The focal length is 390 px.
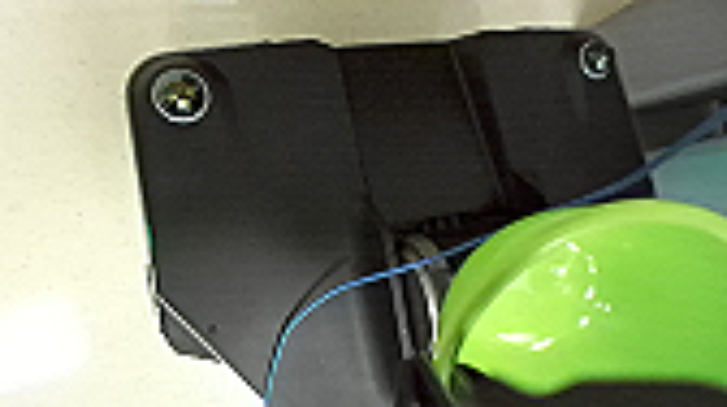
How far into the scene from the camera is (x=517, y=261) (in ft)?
0.434

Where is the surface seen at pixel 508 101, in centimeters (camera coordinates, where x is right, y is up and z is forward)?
(18.8, 13.2, 50.8)

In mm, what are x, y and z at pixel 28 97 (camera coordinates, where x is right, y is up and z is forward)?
(-526, 167, 615)

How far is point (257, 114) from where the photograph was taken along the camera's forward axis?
1.374 feet

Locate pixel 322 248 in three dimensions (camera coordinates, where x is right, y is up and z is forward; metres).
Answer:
(-0.042, -0.047, 0.406)

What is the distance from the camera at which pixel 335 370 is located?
38.9 centimetres

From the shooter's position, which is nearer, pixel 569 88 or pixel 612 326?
pixel 612 326

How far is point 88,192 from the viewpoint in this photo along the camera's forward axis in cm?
62.8

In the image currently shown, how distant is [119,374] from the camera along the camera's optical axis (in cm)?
61.9

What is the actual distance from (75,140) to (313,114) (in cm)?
45.1

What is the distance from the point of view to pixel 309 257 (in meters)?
0.403

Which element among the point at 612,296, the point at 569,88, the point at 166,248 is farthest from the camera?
the point at 569,88

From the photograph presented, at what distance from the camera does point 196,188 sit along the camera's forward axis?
397mm

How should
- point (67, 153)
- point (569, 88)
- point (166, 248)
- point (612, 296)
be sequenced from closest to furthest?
point (612, 296), point (166, 248), point (569, 88), point (67, 153)

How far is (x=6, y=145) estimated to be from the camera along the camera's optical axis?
60.3 cm

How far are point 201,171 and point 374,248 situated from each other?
0.633 feet

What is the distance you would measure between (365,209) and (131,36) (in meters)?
0.542

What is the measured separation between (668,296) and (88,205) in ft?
2.411

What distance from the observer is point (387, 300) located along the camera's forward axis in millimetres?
378

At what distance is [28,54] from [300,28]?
43.9 centimetres

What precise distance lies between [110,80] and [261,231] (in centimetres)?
45.8

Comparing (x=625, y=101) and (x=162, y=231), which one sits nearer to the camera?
(x=162, y=231)

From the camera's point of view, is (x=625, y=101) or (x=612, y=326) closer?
(x=612, y=326)
